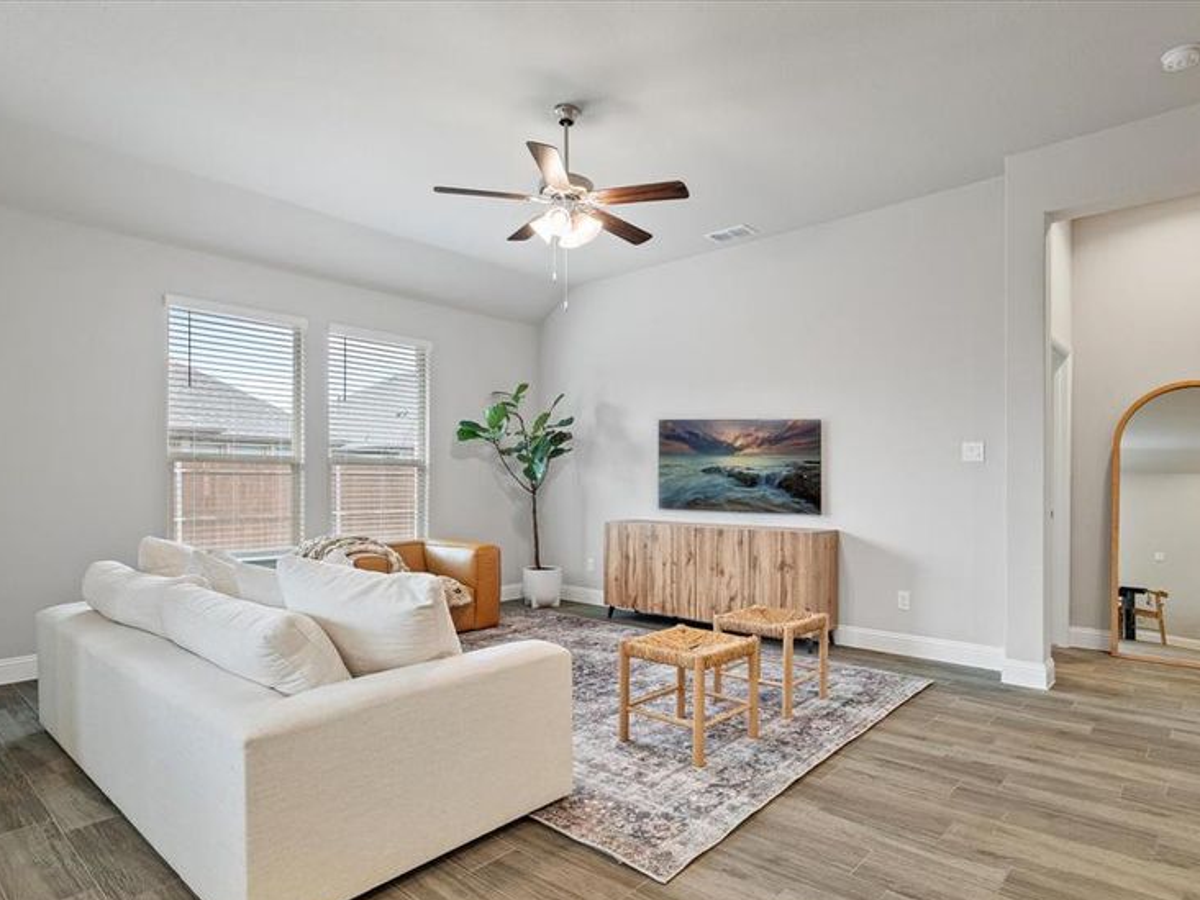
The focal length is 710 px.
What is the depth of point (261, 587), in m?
2.812
